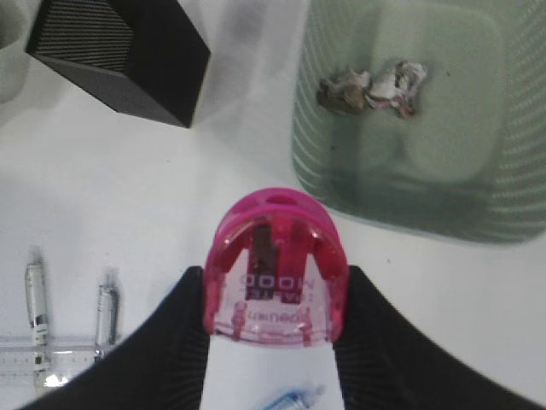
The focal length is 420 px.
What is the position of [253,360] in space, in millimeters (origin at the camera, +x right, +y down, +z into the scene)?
(-15, 128, 314)

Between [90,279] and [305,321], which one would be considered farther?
[90,279]

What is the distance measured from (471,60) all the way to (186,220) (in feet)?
0.83

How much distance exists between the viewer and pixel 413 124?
320 mm

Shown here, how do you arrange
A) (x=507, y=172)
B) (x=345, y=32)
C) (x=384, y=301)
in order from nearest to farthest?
(x=384, y=301), (x=507, y=172), (x=345, y=32)

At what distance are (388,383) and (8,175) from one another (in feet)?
1.32

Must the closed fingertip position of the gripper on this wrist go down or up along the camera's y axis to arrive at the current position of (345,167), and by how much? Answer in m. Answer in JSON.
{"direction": "up", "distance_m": 0.042}

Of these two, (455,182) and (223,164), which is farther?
(223,164)

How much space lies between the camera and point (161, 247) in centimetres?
34.1

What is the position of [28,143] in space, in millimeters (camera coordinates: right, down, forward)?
(-220, -40, 378)

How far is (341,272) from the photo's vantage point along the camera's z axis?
0.344 feet

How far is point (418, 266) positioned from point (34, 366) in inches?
12.05

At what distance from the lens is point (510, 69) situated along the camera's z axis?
0.31 meters

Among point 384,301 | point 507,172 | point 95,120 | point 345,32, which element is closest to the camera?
point 384,301

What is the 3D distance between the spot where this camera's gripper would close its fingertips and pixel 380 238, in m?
0.21

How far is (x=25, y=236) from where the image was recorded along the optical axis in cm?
36.3

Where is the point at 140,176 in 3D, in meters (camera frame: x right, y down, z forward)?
(-0.113, -0.011, 0.355)

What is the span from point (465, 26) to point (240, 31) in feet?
0.59

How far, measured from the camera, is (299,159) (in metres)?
0.26

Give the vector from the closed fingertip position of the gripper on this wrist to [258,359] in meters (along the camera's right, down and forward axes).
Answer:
(-0.010, 0.101, 0.193)

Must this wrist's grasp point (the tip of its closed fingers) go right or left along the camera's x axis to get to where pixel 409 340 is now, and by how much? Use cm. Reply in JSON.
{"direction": "right", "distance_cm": 2.7}

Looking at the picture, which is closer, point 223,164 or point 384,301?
point 384,301

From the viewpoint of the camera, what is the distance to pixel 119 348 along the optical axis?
0.08 meters

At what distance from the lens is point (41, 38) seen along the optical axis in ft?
0.88

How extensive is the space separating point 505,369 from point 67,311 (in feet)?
1.09

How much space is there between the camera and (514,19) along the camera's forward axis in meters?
0.31

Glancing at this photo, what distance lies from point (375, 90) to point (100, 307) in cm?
27.0
